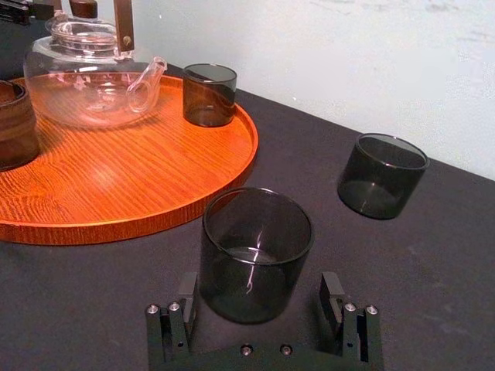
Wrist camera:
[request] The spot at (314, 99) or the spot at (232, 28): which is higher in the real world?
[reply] spot at (232, 28)
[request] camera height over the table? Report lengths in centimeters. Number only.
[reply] 17.6
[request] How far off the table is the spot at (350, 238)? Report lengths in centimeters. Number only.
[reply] 0.0
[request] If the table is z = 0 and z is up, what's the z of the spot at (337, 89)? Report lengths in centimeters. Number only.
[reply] 4.5
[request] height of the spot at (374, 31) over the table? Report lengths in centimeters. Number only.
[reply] 12.8
